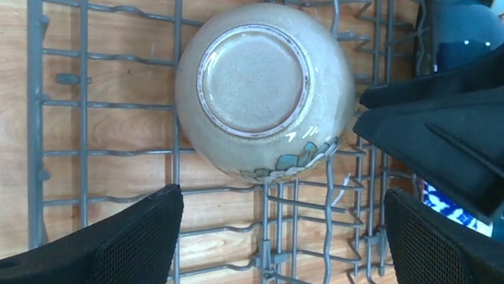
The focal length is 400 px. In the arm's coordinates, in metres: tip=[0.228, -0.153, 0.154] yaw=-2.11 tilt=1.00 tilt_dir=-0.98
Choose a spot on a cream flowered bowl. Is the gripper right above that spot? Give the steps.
Cream flowered bowl: at (263, 74)
Where the gripper would land: (170, 168)
Error right in the image ≈ 0.022 m
Error up in the image ≈ 0.054 m
Image right, in the arm's axes = (cos(yaw), sin(yaw)) = (cos(-2.11), sin(-2.11)) = (-0.513, -0.858)
Image up, in the arm's axes = (-sin(yaw), cos(yaw)) = (0.858, -0.513)
Move = error right × image right + error up × image up = 0.022 × (-0.513, -0.858) + 0.054 × (0.858, -0.513) = (0.035, -0.047) m
Goal = tip + move = (0.228, -0.153) + (0.035, -0.047) = (0.263, -0.200) m
Distance to move = √(0.035² + (-0.047)²) = 0.059 m
Lined up (within 0.02 m)? 0.059 ≥ 0.02, so no
